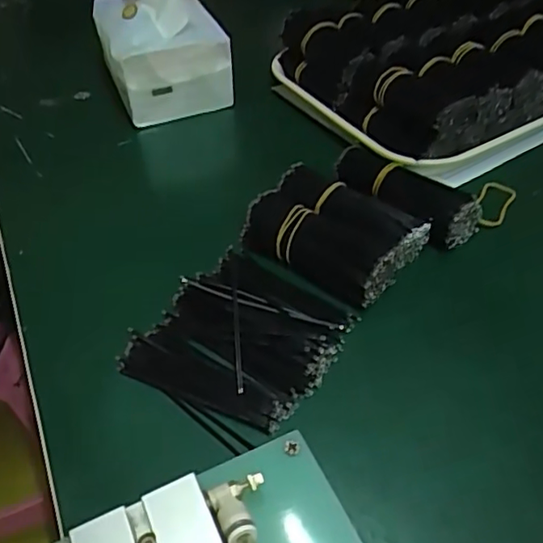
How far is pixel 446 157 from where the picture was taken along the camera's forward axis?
0.43 meters

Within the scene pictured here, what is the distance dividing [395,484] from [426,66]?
326mm

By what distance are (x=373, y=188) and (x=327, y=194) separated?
0.03 meters

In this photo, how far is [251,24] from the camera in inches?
31.69

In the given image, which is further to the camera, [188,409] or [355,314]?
[355,314]

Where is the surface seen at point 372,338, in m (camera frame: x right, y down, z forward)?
(0.059, 0.039, 0.339)

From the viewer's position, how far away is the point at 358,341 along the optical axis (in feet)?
1.11

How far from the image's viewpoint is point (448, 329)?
0.35 metres

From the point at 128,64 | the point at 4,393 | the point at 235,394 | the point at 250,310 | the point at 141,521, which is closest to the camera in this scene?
the point at 141,521

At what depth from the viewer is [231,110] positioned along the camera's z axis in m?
0.53

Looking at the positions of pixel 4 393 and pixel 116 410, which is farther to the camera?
pixel 4 393

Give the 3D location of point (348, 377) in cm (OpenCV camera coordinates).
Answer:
(4.3, 5.9, 32.1)

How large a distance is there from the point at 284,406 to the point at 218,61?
317mm

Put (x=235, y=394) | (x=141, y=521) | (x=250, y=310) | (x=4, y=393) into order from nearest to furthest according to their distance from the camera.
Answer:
1. (x=141, y=521)
2. (x=235, y=394)
3. (x=250, y=310)
4. (x=4, y=393)

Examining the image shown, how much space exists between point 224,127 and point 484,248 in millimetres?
269

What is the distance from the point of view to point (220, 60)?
495mm

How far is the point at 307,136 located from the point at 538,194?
0.20m

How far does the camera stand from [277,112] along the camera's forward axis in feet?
1.74

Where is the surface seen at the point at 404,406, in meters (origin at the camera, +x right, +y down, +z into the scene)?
(0.070, 0.071, 0.307)

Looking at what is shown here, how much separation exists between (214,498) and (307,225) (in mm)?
188

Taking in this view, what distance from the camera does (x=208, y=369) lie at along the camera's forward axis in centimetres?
32.5

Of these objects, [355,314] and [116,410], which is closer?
[116,410]

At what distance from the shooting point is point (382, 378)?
31.9cm
